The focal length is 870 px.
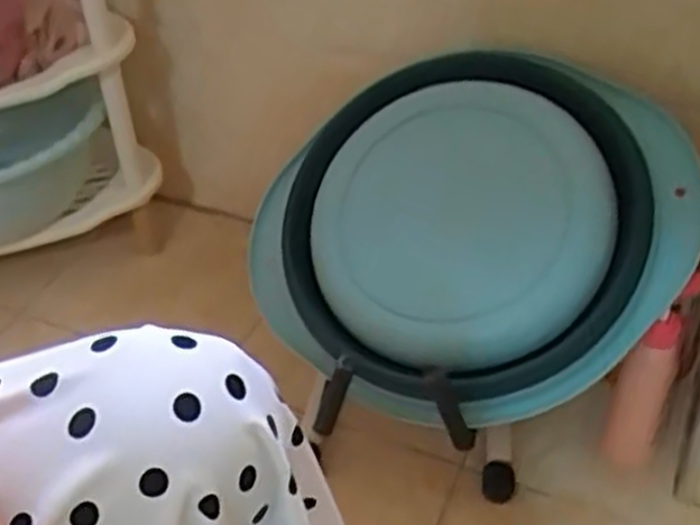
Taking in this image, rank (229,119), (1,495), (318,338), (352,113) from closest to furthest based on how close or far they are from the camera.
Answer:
(1,495)
(318,338)
(352,113)
(229,119)

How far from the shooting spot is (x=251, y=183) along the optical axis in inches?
46.64

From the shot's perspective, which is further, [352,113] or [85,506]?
[352,113]

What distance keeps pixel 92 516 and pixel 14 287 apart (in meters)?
0.943

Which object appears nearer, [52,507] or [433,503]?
[52,507]

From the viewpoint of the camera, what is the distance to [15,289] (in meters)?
1.207

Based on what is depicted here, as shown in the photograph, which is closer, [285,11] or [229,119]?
[285,11]

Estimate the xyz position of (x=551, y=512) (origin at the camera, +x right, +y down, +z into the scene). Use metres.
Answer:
(0.197, 0.245, 0.871)

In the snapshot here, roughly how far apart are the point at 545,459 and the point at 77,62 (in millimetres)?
663

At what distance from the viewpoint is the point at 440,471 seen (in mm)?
904

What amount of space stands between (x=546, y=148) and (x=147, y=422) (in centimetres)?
57.4

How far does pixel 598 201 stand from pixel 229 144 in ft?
1.776

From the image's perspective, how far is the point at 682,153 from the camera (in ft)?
2.591

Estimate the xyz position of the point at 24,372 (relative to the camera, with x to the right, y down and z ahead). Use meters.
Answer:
(-0.139, 0.047, 0.365)

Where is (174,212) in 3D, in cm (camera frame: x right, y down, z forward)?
(-25.4, -7.2, 125.0)

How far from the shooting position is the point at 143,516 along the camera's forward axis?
0.347 metres

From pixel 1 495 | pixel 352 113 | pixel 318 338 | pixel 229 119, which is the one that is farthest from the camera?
pixel 229 119

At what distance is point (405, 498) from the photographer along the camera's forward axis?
3.013 feet

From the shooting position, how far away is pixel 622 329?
755 millimetres

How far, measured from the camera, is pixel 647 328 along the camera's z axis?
0.771m

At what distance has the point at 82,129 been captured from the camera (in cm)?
101.9

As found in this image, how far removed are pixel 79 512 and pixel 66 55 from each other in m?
0.728

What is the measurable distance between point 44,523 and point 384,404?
501mm
